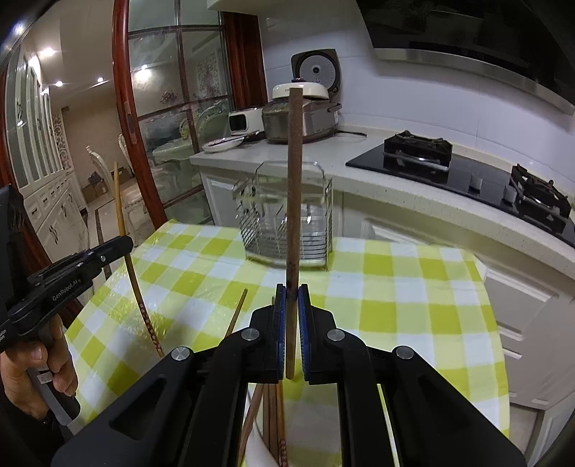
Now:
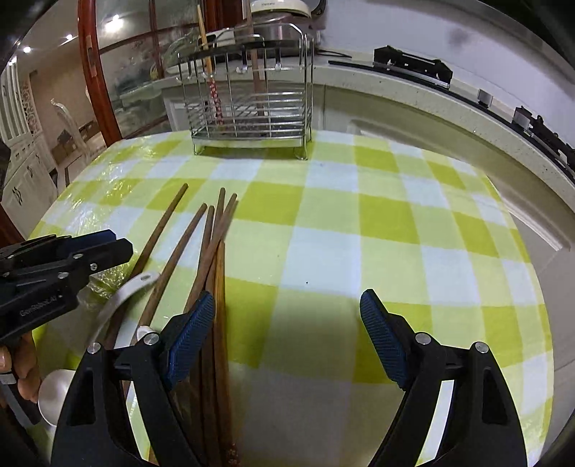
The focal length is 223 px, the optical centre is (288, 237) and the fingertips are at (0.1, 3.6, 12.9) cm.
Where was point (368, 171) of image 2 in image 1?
[371, 278]
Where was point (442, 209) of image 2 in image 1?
[421, 303]
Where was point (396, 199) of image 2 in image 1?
[387, 301]
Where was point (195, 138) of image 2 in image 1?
[247, 250]
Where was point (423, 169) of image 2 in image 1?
[414, 268]
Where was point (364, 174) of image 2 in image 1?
[368, 281]
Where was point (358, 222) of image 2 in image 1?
[359, 321]
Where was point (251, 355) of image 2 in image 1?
[295, 395]
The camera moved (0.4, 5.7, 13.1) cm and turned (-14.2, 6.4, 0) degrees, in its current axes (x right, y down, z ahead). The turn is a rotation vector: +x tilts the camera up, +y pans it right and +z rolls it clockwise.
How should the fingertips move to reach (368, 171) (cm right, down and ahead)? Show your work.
Match in image 1: (371, 278)
Lens distortion: too large to triangulate
Depth ≈ 24.3 cm
Right of the camera ≈ 9.4 cm
Down from the camera ≈ -7.9 cm
Offset = (right, down, depth) − fingertips = (9.4, -7.9, 24.3) − (0.1, 3.6, 12.9) = (9.3, -11.5, 11.4) cm
If I closed now, would that point be between the fingertips? no
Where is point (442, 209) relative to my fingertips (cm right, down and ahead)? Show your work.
Match in image 1: (421, 303)
Lens distortion: large, but it has little effect on this depth
Without the rotation = (421, 303) rotated by (14.2, -6.4, 0) degrees = (385, 244)
Disparity in x = 385 − 442 = -57 px
Pixels from centre = 385 − 288 = 97 px
Depth = (focal length × move right − pixels from centre × move ahead) / disparity = (223 × 0.4 − 97 × 13.1) / (-57) = (89.2 − 1270.7) / (-57) = -1181.5 / (-57) = 20.7 cm
Right of the camera ≈ 17.4 cm
Down from the camera ≈ -3.2 cm
Offset = (right, down, depth) − fingertips = (17.4, -3.2, 20.7) − (0.1, 3.6, 12.9) = (17.3, -6.8, 7.8) cm
If I closed now, would that point be between the fingertips? no
